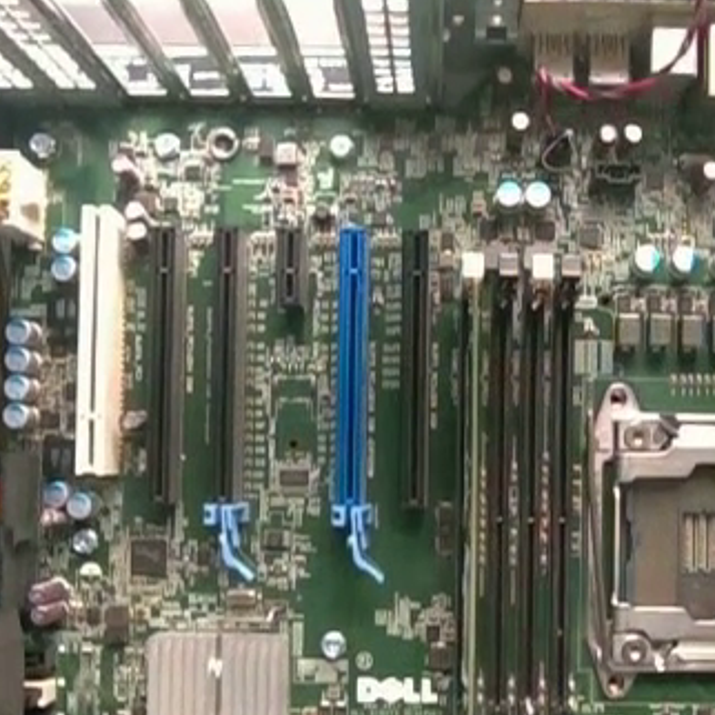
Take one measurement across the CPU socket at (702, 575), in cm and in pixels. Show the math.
Actual span ≈ 8.4 cm
Endpoints: (702, 416), (702, 671)
Span in the image = 671 − 416 = 255 px
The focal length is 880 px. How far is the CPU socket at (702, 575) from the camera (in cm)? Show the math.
Distance = focal length × actual span ÷ span in the image = 880 × 8.4 ÷ 255 = 29.0 cm
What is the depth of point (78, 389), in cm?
27.7
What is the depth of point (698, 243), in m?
0.293
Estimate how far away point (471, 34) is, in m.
0.275
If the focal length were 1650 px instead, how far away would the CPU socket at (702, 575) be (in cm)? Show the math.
Distance = focal length × actual span ÷ span in the image = 1650 × 8.4 ÷ 255 = 54.4 cm
